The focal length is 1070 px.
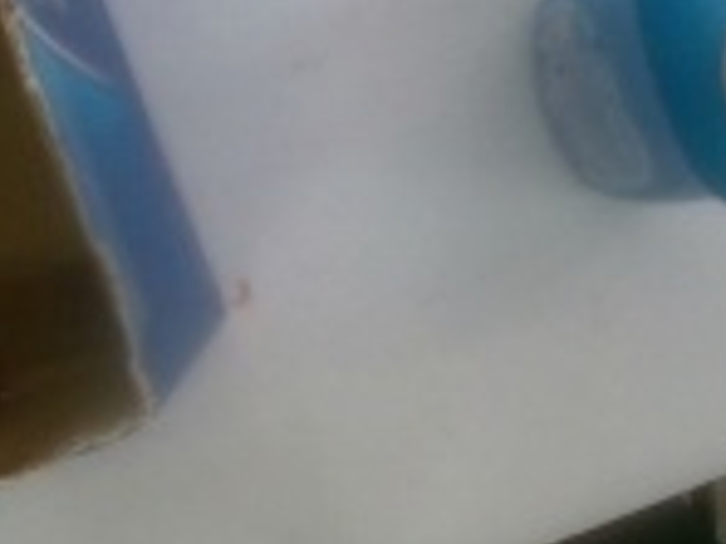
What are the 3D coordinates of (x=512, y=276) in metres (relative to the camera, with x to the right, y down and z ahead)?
(0.060, 0.002, 0.435)

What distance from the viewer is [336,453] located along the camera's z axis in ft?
1.45

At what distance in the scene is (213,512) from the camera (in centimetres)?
44.2

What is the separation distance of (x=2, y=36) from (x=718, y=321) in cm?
30.9

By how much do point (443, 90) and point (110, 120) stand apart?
0.14 metres

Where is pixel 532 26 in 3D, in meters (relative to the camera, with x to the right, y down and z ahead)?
(0.067, -0.098, 0.422)

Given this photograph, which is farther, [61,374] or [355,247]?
[355,247]

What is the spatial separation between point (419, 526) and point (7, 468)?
0.705 ft

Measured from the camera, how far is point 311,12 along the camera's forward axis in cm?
41.9

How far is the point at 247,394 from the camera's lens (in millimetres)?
437

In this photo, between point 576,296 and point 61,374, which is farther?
point 576,296

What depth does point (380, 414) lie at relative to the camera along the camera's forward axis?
1.442 ft

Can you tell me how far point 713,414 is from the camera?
17.47 inches

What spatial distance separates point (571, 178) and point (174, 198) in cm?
15.9

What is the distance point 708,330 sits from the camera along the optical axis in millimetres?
440

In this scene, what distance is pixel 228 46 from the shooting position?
419mm

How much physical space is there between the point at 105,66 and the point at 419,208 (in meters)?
0.14

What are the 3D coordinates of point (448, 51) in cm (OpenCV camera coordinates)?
(3.4, -8.8, 42.3)

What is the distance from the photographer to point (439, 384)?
439mm

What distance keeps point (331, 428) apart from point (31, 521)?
0.13m
